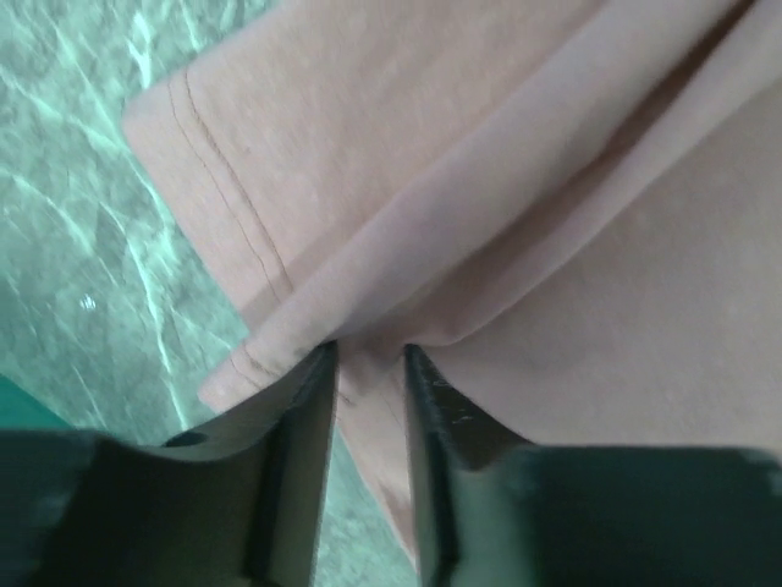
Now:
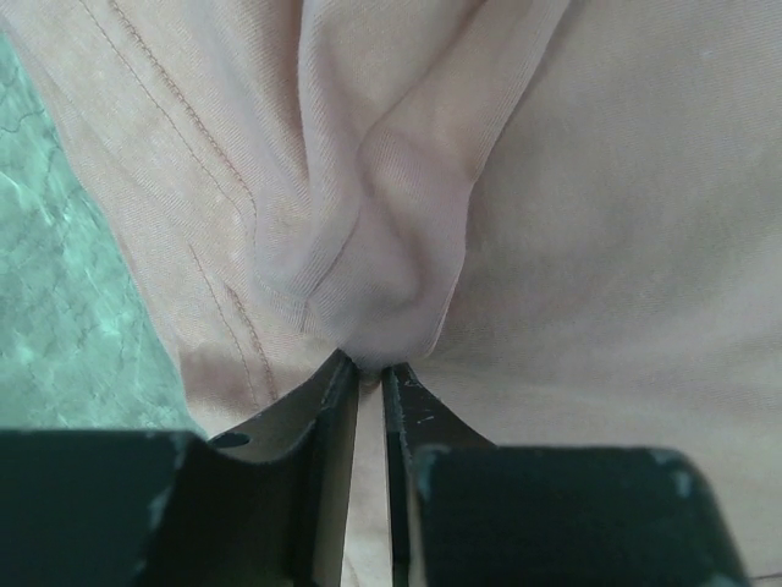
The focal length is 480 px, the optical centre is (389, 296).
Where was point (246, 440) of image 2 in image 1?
on the gripper
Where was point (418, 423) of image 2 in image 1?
on the gripper
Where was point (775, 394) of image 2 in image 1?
out of view
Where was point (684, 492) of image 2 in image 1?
on the gripper
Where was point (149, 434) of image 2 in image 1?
on the gripper
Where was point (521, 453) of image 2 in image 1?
on the gripper
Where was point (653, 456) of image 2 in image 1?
on the gripper
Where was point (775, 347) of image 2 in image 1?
out of view
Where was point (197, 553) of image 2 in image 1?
on the gripper
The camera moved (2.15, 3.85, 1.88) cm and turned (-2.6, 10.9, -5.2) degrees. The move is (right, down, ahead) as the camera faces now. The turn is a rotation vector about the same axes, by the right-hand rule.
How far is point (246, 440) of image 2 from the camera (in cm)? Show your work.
Same point in image 1: it moves with the camera, so can't triangulate
Estimated depth ≈ 7.3 cm
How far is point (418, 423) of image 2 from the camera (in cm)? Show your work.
Same point in image 1: it moves with the camera, so can't triangulate
Estimated depth ≈ 8.5 cm
